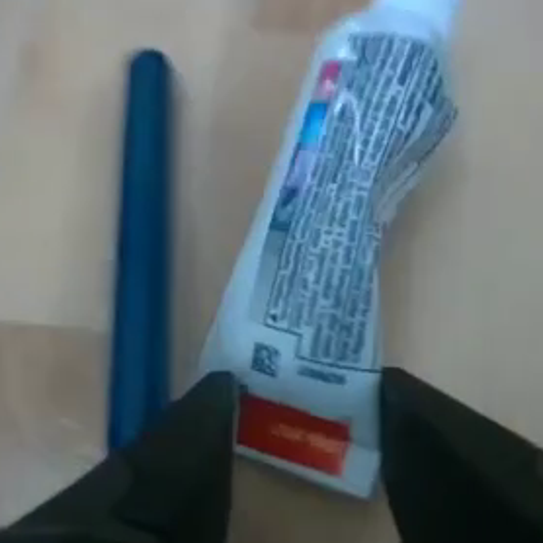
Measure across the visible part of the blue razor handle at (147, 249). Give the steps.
True span ≈ 1.0 cm
Edge pixels: (116, 248), (170, 250)
Span in the image = √((170 - 116)² + (250 - 248)²) = 54 px
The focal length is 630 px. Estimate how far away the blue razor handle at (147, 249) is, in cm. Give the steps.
Distance from the camera = focal length · true span / span in the image = 630 · 1.0 / 54 = 11.7 cm
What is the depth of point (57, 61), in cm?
15.1
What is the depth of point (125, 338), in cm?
11.2
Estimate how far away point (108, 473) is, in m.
0.067
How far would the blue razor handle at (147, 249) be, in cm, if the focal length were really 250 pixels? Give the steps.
Distance from the camera = focal length · true span / span in the image = 250 · 1.0 / 54 = 4.6 cm
